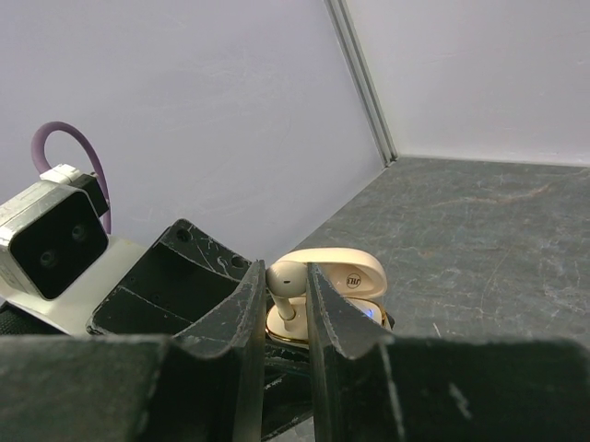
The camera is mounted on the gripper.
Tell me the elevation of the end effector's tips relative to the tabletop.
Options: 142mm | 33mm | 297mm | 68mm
297mm
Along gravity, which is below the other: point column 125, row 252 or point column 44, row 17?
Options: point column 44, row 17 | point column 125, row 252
point column 125, row 252
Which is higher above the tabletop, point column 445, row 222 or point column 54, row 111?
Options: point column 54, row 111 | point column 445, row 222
point column 54, row 111
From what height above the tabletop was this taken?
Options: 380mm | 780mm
380mm
